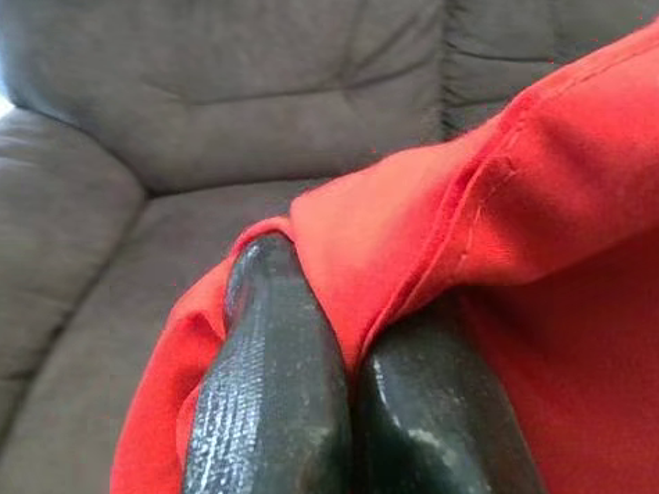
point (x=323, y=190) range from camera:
3.9 in
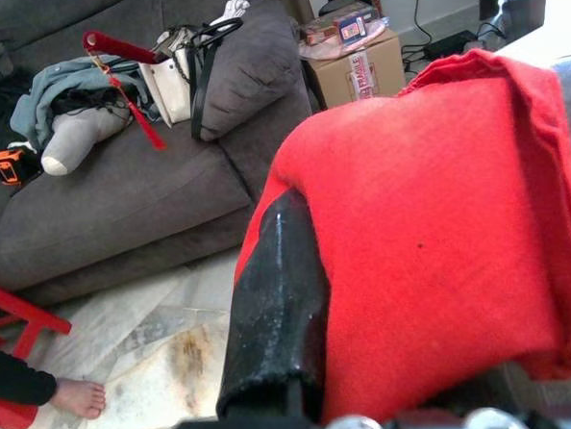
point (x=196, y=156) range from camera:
35.6 in
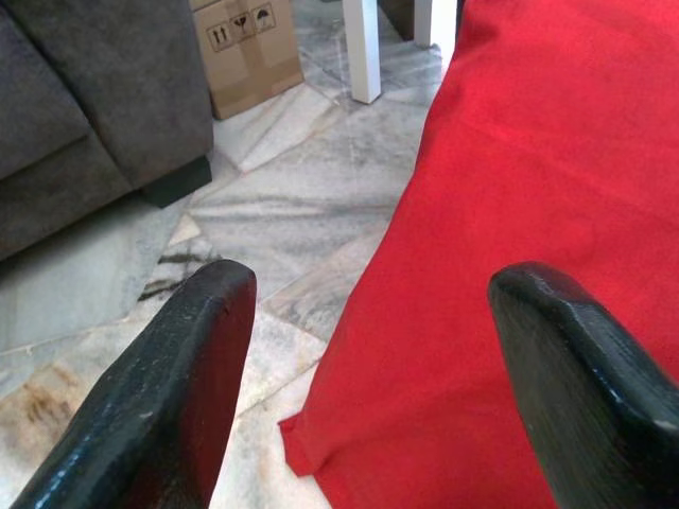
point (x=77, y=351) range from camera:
26.0 in
